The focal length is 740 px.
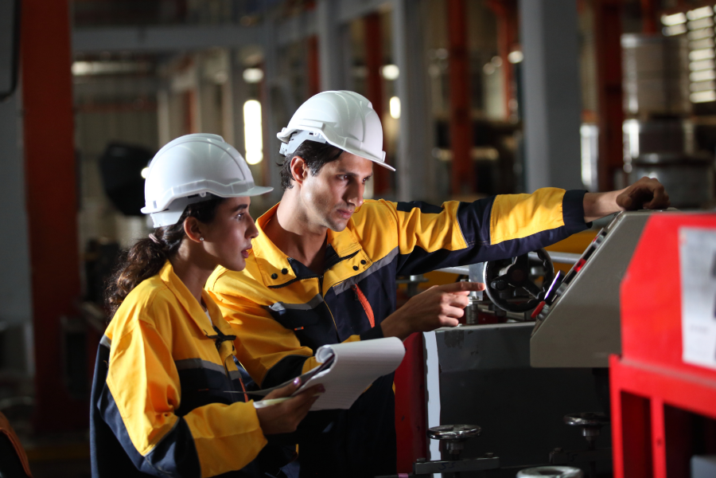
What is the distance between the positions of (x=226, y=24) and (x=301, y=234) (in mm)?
11367

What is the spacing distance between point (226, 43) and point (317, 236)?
11159 millimetres

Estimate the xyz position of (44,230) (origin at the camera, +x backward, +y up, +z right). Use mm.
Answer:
(-5289, 60, -2245)

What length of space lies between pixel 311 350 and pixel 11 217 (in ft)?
13.5

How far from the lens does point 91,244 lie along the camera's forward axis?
635 cm

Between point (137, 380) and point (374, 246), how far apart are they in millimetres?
874

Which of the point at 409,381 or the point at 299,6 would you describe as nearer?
the point at 409,381

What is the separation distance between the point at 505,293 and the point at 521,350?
8.9 inches

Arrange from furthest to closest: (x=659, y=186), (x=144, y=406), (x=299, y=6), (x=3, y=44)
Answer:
(x=299, y=6) > (x=3, y=44) > (x=659, y=186) > (x=144, y=406)

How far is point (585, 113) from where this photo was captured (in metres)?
14.7

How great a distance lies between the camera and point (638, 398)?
3.84 ft

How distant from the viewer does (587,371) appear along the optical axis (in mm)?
2252

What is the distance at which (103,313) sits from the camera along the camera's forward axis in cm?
430

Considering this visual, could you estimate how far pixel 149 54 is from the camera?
19.0 metres

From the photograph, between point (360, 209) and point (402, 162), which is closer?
point (360, 209)

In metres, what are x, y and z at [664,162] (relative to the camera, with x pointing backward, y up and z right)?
(-7.68, 0.79, 3.19)

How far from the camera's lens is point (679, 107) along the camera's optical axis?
852cm

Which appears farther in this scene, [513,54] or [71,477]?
[513,54]

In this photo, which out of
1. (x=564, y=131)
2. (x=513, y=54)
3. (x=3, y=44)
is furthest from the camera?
(x=513, y=54)

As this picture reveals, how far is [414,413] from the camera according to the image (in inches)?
88.7

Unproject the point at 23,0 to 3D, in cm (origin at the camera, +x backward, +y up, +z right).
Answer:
(-523, 169, -237)

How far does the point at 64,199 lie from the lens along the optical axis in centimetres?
531

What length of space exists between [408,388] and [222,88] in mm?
17770
